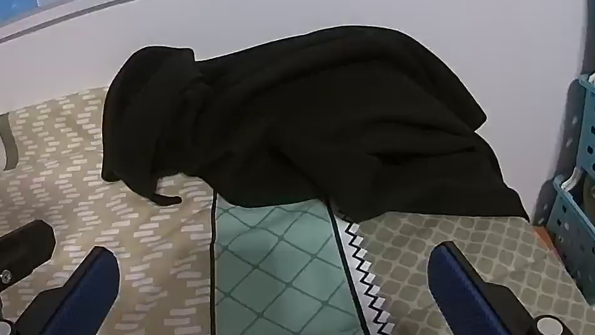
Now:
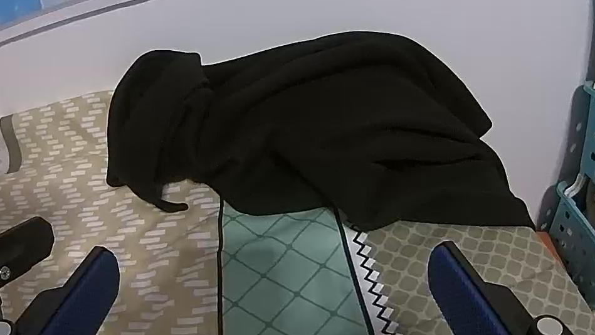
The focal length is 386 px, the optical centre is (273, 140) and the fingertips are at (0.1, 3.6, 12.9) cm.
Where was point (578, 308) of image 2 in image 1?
[572, 298]
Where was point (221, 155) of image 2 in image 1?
[218, 149]
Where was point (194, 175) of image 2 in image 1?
[189, 169]
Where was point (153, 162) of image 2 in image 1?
[149, 157]
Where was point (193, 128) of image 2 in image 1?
[189, 124]
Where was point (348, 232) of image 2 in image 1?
[340, 223]
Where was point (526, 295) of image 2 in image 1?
[519, 284]
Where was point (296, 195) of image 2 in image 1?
[293, 188]
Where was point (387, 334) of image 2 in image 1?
[379, 323]
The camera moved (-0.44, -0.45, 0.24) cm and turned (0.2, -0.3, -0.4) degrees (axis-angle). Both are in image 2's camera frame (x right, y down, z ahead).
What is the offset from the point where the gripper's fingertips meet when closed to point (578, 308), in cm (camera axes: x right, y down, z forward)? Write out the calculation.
Match in image 1: (572, 298)
Lens distortion: too large to triangulate
Estimated depth ≈ 15.0 cm
Right of the camera ≈ 17.2 cm
Down from the camera ≈ 9.4 cm
From the fingertips = (right, down, depth) − fingertips = (17.2, 9.4, 15.0) − (0.1, 3.6, 12.9) = (17.1, 5.8, 2.1) cm
Between the fingers? no
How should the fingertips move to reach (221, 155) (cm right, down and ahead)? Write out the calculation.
Match in image 1: (218, 149)
Lens distortion: small
Without the rotation = (218, 149) rotated by (-0.2, 0.3, 0.4) degrees = (220, 150)
Shift in y = 150 − 155 = -5 px, too small to triangulate
Estimated depth ≈ 31.9 cm
Right of the camera = (x − centre x) × depth / focal length = (221 − 273) × 31.9 / 386 = -4.3 cm
Down from the camera = (y − centre y) × depth / focal length = (155 − 140) × 31.9 / 386 = 1.2 cm
From the fingertips = (right, down, depth) − fingertips = (-4.3, 1.2, 31.9) − (0.1, 3.6, 12.9) = (-4.4, -2.4, 19.0) cm
Between the fingers? no
